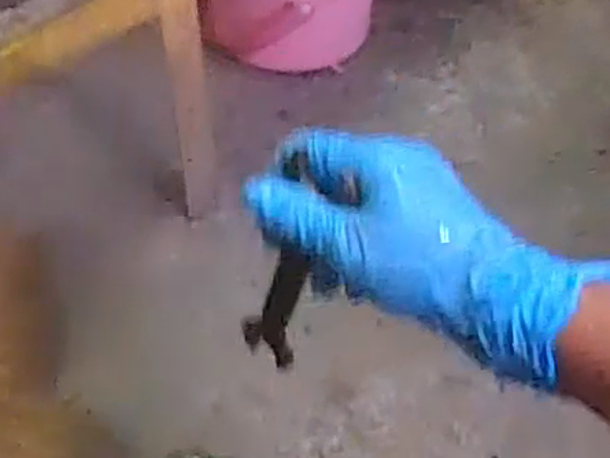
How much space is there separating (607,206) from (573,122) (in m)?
0.126

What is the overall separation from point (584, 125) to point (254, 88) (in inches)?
14.86

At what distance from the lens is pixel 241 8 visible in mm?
994

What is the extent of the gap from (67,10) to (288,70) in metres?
0.425

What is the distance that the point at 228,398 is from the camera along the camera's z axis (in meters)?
0.770

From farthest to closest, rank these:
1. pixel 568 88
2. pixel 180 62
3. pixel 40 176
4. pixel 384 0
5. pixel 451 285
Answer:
1. pixel 384 0
2. pixel 568 88
3. pixel 40 176
4. pixel 180 62
5. pixel 451 285

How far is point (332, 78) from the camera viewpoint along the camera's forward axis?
105.2cm

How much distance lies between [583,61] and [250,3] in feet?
1.498

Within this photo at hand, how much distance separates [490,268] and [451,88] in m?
0.743

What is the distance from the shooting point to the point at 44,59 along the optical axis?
2.018 feet

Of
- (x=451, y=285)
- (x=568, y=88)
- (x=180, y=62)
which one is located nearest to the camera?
(x=451, y=285)

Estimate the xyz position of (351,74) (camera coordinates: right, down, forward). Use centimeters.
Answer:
(5.6, -18.7, 105.8)

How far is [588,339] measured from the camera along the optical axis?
0.333 meters

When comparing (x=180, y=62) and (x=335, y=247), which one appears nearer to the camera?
(x=335, y=247)

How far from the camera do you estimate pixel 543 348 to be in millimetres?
330

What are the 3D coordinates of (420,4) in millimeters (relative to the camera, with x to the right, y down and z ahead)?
(165, -323, 1261)

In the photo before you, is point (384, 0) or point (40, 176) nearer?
point (40, 176)

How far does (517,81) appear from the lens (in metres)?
1.090

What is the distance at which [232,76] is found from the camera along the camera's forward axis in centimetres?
102.6

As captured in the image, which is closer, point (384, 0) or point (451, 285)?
point (451, 285)

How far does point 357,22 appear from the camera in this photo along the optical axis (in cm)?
104.2

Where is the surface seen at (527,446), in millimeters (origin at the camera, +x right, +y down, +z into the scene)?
(177, 173, 731)

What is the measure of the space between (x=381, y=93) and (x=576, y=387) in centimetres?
72.6
